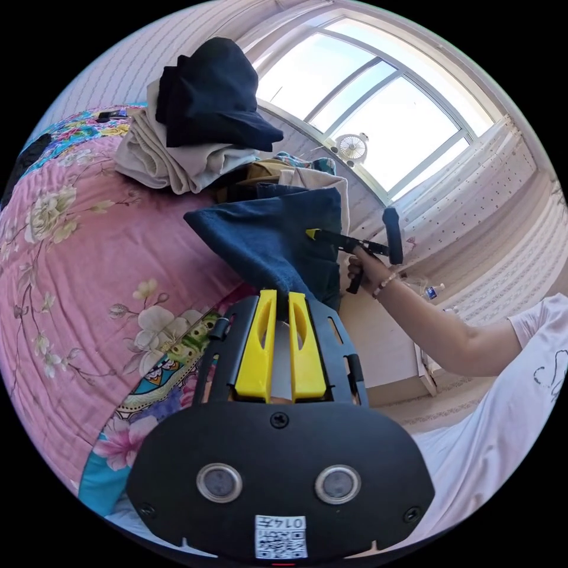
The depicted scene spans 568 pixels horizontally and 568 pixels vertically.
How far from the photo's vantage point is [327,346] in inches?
3.14

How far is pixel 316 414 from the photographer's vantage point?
0.05 metres

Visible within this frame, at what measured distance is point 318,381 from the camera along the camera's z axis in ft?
0.21

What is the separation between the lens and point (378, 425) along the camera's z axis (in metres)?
0.04

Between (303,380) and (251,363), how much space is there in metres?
0.03

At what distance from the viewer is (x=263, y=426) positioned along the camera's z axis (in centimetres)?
4.4

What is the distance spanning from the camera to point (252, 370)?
0.07 meters

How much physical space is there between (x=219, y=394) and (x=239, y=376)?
0.01 metres

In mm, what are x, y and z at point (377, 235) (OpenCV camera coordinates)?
(714, -426, 1142)

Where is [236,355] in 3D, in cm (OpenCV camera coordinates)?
(-2.3, 3.1, 7.3)

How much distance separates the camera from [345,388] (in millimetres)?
60

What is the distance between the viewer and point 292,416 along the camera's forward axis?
0.05 metres

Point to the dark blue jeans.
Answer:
(272, 242)

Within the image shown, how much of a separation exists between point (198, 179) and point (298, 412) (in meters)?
0.43

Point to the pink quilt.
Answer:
[77, 266]
